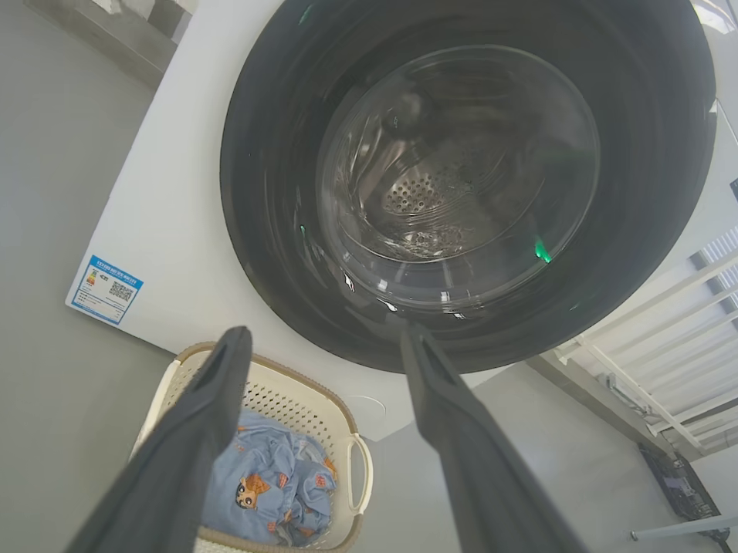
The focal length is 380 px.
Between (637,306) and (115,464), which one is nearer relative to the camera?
(115,464)

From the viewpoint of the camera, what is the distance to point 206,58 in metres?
0.31

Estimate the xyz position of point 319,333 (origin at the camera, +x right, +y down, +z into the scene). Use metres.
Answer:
(-0.062, 0.073, 0.480)

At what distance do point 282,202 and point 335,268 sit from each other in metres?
0.11

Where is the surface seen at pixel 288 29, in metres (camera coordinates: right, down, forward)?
(-0.061, -0.189, 0.281)

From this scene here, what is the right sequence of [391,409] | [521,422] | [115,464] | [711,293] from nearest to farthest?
[115,464] < [391,409] < [521,422] < [711,293]

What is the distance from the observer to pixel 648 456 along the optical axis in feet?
6.57

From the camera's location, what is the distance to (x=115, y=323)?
499 millimetres

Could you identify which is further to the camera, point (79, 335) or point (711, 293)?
point (711, 293)

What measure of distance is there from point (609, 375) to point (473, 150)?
1900mm

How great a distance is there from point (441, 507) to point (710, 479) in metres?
2.38

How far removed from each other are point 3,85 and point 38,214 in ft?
1.16

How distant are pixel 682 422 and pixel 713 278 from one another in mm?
1020

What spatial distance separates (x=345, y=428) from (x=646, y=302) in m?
1.60

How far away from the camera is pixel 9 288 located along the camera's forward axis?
45.2cm

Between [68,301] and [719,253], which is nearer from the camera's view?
[68,301]

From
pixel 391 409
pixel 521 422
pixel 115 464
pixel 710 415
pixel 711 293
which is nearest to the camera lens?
pixel 115 464

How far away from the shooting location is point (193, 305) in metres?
0.48

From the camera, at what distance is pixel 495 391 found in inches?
52.12

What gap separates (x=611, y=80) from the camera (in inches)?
13.11

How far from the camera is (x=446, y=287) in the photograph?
1.711ft

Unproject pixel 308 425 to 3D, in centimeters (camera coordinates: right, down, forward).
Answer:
(-9.3, 22.9, 58.2)

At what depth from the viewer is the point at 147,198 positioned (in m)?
0.39
